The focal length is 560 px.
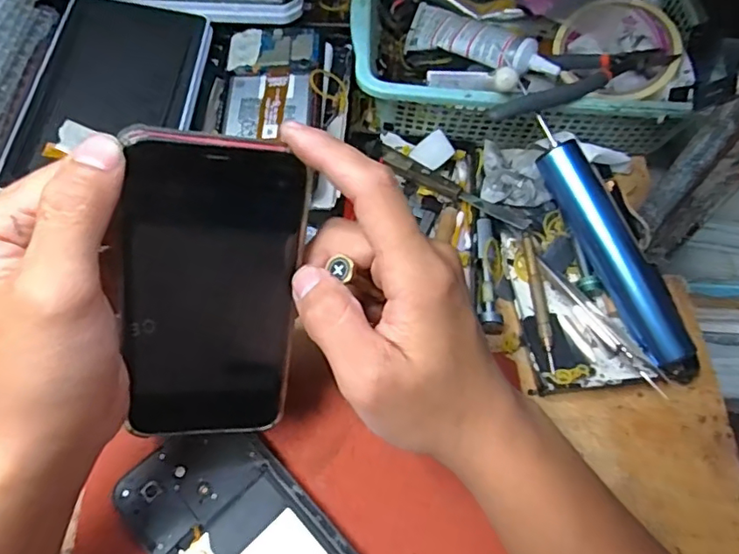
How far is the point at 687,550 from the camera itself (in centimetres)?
31.1

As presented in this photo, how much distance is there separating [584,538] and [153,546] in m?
0.212

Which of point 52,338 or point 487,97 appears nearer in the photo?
point 52,338

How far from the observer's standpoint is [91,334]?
196 millimetres

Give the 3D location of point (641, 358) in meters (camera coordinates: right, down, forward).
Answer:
(0.170, 0.051, 0.348)

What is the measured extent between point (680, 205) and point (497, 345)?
0.481 feet

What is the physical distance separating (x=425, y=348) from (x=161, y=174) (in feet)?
0.412

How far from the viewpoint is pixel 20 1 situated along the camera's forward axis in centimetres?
35.2

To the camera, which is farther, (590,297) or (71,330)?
(590,297)

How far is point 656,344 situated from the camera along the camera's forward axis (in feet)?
1.112

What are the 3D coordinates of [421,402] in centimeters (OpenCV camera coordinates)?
(2.1, 5.0, 22.4)

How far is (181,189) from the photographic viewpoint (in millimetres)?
228

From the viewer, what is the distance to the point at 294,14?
1.423ft

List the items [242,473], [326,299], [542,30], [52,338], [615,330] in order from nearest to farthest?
1. [52,338]
2. [326,299]
3. [242,473]
4. [615,330]
5. [542,30]

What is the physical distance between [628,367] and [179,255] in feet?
0.919

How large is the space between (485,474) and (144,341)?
162 mm

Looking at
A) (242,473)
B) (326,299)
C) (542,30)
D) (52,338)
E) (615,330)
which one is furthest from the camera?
(542,30)

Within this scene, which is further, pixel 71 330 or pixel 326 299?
pixel 326 299

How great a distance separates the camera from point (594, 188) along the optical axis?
14.12 inches

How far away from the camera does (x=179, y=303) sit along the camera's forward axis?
0.253 metres

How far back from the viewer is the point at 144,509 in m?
0.301

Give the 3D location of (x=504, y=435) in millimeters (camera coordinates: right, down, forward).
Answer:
(58, 68, 240)

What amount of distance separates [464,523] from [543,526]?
0.077 metres
